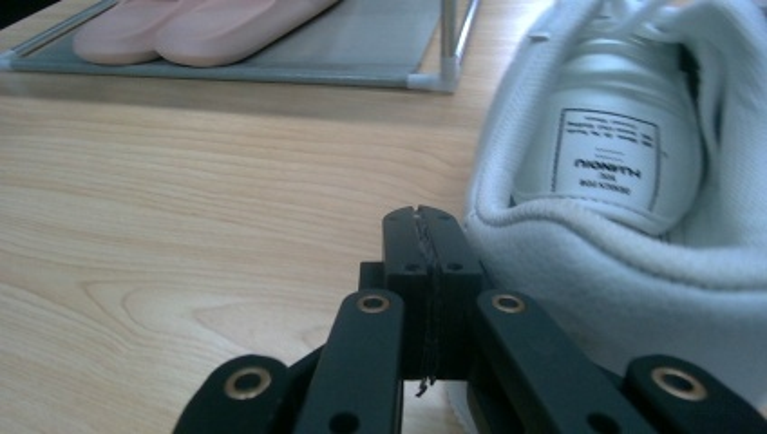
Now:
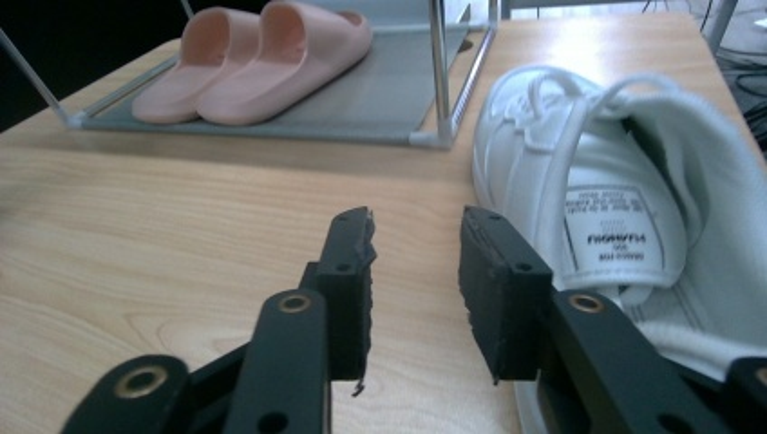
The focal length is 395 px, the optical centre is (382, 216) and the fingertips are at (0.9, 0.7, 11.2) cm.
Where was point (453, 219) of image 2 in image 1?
[463, 169]
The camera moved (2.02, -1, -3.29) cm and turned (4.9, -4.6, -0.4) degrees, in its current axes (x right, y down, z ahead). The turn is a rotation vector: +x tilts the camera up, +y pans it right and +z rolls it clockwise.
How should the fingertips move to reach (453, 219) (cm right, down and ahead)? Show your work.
Match in image 1: (463, 169)
Lens distortion: small
With the camera's turn undone = (463, 169) rotated by (-4.9, 4.6, 0.4) degrees = (496, 203)
Disparity in x = 496 - 453 = 43 px
Pixels from centre = 496 - 382 = 114 px
Depth = (focal length * move right - pixels from centre * move ahead) / disparity = (395 * 2.02 - 114 * (-3.29)) / 43 = (797.9 - (-375.06)) / 43 = 1172.96 / 43 = 27.3 cm
Right of the camera = (x - centre x) * depth / focal length = (453 - 382) * 27.3 / 395 = 4.9 cm
Down from the camera = (y - centre y) * depth / focal length = (219 - 216) * 27.3 / 395 = 0.2 cm
Offset = (right, down, depth) - fingertips = (4.9, 0.2, 27.3) - (0.9, 0.7, 11.2) = (4.0, -0.5, 16.1) cm
Is that point where the fingertips would close? no
